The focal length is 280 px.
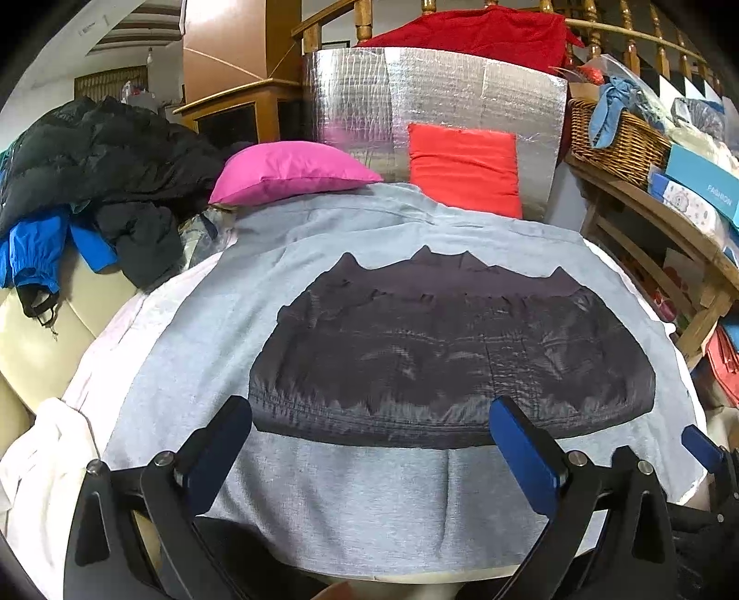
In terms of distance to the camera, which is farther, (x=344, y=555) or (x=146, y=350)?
(x=146, y=350)

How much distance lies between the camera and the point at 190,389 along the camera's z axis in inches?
13.18

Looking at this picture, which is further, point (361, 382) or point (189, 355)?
point (189, 355)

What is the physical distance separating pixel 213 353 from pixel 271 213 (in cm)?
41.0

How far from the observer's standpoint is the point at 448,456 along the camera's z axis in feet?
0.86

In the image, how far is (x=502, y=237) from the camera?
0.66 metres

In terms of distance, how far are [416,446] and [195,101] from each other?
46.56 inches

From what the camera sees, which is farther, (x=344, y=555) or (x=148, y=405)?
(x=148, y=405)

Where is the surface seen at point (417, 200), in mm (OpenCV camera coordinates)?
(133, -313, 725)

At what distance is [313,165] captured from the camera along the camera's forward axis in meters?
0.58

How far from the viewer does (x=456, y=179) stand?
83.0 cm

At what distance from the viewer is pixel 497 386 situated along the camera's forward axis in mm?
260

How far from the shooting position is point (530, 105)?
2.292ft

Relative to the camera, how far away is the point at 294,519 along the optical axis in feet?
0.70

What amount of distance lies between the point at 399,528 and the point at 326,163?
0.68 metres

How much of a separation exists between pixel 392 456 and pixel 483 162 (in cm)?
94.3

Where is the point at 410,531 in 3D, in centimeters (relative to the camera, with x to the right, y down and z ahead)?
(3.9, 20.1, 20.5)

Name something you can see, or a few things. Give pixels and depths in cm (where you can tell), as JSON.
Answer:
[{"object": "grey cloth", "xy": [351, 499], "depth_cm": 23.3}, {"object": "red cushion", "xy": [464, 171], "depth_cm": 82.8}, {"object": "wooden shelf", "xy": [670, 222]}, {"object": "silver foil panel", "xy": [416, 88], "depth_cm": 77.1}, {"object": "pink pillow", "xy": [291, 176], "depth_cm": 56.0}, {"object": "dark quilted garment", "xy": [453, 351], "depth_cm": 30.1}]
